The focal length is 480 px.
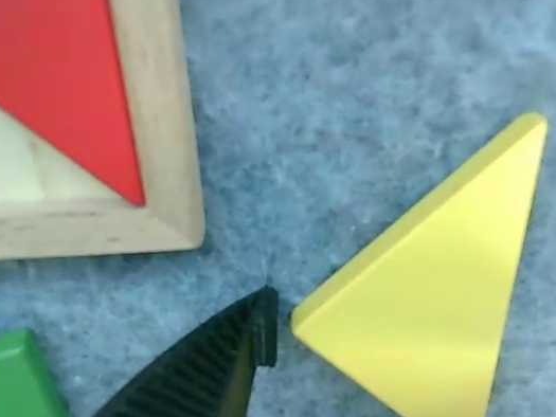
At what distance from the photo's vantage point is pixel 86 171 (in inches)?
3.73

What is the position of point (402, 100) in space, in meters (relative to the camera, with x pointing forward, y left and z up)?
(0.093, -0.024, 0.021)

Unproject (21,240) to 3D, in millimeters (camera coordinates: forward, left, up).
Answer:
(95, 49, -6)

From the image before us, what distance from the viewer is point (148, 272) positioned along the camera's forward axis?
0.112m

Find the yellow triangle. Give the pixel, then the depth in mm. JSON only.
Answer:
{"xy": [431, 321], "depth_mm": 103}

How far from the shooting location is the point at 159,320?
0.117m

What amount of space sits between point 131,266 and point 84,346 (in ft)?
0.090

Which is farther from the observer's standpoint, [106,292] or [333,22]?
[106,292]

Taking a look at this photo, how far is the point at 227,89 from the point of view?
93 millimetres

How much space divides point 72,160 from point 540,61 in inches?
3.49

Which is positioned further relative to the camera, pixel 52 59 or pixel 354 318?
pixel 354 318

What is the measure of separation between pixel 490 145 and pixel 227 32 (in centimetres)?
5.6

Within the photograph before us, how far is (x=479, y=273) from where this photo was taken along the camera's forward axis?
0.322 ft

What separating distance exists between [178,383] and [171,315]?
0.098 feet

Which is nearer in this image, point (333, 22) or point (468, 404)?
point (333, 22)

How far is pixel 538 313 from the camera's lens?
0.114m

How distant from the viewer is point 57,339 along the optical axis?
0.120 m

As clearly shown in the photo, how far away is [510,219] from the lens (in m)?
0.094
